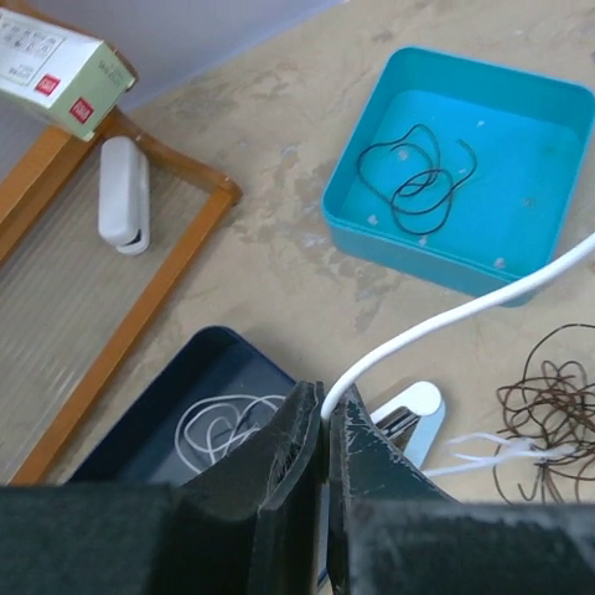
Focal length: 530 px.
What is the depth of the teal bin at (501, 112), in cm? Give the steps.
Actual span ≈ 19.4 cm
Edge pixels: (420, 277), (491, 64)
Span in the image = √((491 - 420)² + (277 - 64)²) = 225 px
Depth = focal length × actual span / span in the image = 530 × 19.4 / 225 = 45.7 cm
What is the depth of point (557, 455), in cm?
39.7
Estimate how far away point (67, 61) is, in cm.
32.3
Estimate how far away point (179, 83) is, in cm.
56.2
